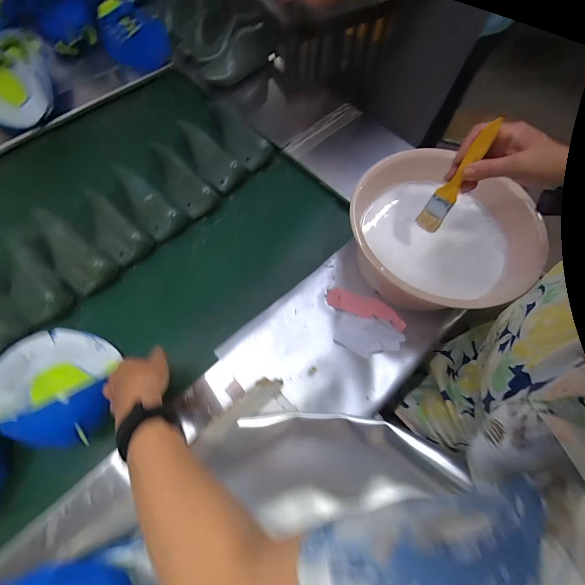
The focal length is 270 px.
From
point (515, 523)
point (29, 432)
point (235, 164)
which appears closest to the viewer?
point (515, 523)

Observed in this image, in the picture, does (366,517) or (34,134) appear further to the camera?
(34,134)

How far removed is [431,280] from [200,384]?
1.482ft

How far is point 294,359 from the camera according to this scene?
47.6 centimetres

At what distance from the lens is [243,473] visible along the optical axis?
396 millimetres

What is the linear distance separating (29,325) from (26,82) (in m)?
0.628

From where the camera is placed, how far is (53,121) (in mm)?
704

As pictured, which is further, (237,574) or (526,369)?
(526,369)

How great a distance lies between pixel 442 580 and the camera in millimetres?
120

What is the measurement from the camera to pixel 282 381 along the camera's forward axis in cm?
46.4

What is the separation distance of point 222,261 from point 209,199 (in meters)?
0.150

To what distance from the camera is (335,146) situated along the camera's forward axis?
721mm

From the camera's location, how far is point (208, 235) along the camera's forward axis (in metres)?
0.637

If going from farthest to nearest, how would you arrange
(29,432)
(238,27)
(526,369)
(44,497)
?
1. (238,27)
2. (44,497)
3. (29,432)
4. (526,369)

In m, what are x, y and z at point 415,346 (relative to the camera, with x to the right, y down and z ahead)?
(0.217, 0.095, 0.486)

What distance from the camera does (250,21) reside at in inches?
28.32

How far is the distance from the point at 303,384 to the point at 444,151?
1.653 ft

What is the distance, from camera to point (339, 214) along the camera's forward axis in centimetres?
65.9

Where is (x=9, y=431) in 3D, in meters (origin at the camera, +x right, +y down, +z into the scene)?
(-0.376, 0.185, 0.363)

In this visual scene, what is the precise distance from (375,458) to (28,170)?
0.993 meters

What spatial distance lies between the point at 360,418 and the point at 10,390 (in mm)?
548

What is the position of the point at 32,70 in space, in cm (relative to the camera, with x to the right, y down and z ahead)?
(-65.0, -55.4, 68.3)

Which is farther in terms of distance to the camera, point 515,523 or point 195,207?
point 195,207
